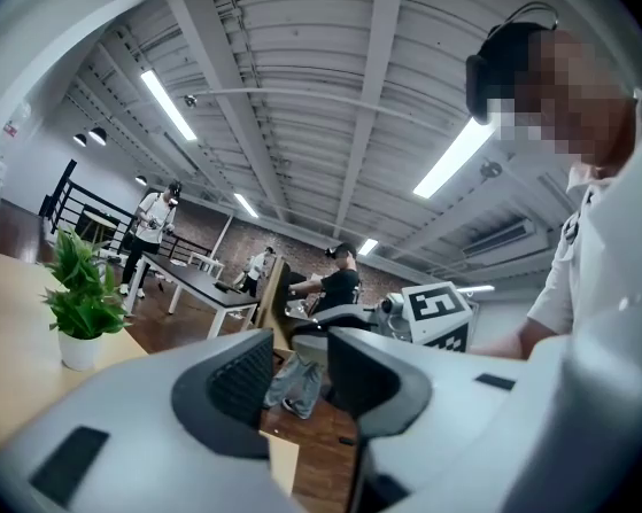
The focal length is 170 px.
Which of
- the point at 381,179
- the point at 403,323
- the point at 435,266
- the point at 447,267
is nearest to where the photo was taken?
the point at 403,323

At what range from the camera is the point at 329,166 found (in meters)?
2.558

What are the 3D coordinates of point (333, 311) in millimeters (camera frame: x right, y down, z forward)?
(17, 73, 227)

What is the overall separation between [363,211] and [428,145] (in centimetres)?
200.9

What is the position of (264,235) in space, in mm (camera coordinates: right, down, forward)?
(-1644, -599, 4886)

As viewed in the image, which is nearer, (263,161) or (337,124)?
(337,124)

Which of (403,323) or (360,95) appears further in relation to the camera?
(360,95)

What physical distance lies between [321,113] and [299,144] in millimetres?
696

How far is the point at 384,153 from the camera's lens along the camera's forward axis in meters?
1.930

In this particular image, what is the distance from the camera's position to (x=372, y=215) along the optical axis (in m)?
3.505

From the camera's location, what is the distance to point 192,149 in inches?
107.40

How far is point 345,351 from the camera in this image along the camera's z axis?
88 mm

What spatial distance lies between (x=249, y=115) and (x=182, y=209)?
16.005 ft

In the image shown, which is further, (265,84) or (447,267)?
(447,267)

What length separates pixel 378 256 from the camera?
4796mm

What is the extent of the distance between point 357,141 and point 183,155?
150.25 inches

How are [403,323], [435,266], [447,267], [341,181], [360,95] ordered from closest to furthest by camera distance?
[403,323]
[360,95]
[341,181]
[447,267]
[435,266]

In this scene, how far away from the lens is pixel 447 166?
115.3 centimetres

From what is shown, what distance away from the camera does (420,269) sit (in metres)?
4.691

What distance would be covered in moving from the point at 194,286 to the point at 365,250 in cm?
336.1

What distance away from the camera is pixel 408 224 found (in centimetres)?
332.1

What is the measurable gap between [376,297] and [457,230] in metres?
2.772

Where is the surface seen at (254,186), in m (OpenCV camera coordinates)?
(-1.679, -1.778, 3.998)
